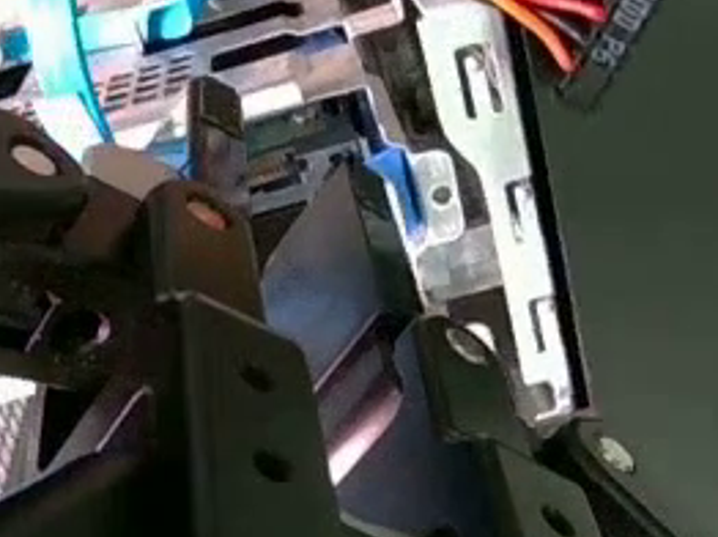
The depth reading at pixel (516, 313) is 19.0cm.
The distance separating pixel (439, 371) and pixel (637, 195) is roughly 7.0cm.
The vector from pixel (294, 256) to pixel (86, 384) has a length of 4.6cm.
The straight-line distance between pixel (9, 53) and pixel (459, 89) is 12.5cm.
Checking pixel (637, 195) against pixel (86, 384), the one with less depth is pixel (86, 384).
